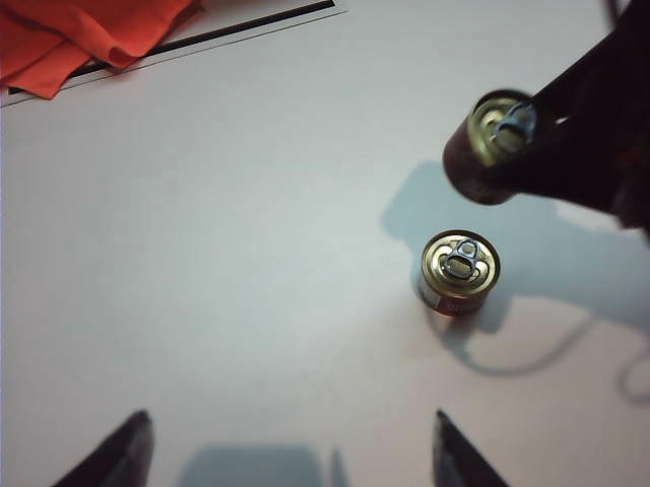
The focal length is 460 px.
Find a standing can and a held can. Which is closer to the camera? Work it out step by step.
Standing can: at (459, 270), depth ~ 29.7 cm
Held can: at (488, 142), depth ~ 24.0 cm
Depths: 24.0 < 29.7
Closer: held can
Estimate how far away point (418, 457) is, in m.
0.299
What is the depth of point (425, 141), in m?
0.429
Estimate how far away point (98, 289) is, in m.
0.376
